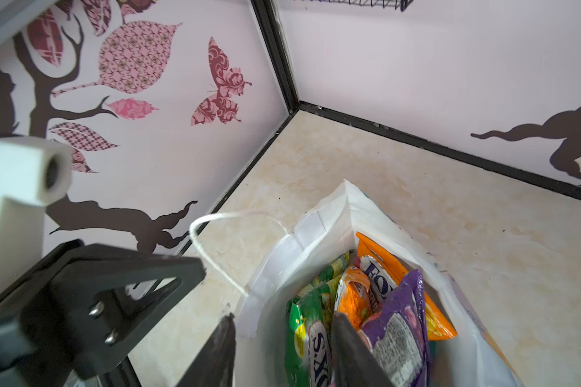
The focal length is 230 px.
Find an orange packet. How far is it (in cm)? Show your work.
Position in the image: (351, 303)
Edge pixels: (336, 295), (368, 299)
Size in pixels = sqrt((368 - 336)^2 + (299 - 295)^2) = 32 px
Physical size ≈ 3.1 cm
Distance = focal length * physical size / size in pixels = 230 * 3.1 / 32 = 22.3 cm
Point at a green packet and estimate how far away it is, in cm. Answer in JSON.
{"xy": [308, 360], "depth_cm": 22.2}
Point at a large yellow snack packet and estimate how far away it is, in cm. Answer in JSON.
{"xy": [381, 266], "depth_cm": 28.6}
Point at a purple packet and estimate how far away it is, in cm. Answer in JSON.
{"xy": [392, 331], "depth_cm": 19.5}
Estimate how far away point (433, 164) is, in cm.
47.9
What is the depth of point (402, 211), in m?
0.453
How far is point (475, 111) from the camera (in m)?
0.428
